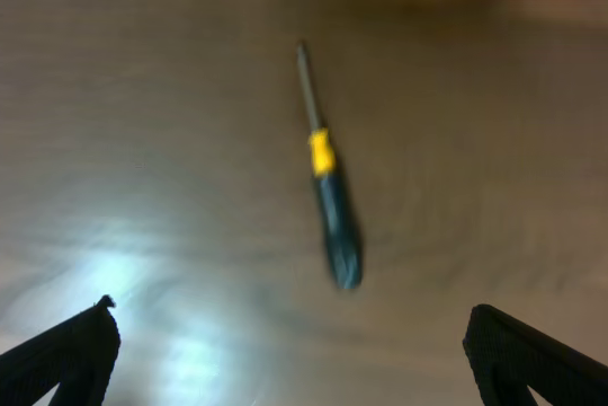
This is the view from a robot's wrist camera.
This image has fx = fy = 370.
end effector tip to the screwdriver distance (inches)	5
